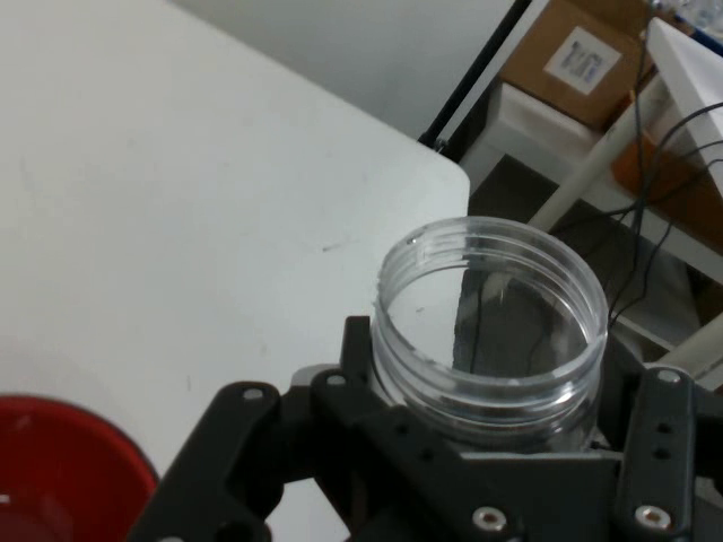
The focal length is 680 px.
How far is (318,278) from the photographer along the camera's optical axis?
2.031 ft

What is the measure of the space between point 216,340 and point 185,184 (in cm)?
17.0

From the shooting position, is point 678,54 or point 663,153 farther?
point 663,153

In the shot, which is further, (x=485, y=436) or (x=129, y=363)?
(x=129, y=363)

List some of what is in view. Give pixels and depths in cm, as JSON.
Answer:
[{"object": "bowl", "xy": [69, 468], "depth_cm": 38.3}]

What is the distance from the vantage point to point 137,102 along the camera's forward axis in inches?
26.08

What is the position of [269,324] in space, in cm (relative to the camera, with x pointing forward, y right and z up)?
(55.8, -7.6, -4.4)

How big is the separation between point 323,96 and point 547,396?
721 millimetres

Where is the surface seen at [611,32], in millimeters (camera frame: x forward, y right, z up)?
(1281, 463, 443)

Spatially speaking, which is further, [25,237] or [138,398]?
[25,237]

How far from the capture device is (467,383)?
154 mm

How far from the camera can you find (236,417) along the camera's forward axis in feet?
0.438

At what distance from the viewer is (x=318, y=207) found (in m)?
0.686

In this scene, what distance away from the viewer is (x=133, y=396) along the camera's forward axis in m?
0.463

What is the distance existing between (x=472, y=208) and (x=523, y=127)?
245 mm

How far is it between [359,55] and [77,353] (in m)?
0.904

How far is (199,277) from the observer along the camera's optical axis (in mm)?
556

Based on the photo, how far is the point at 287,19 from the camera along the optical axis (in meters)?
1.203
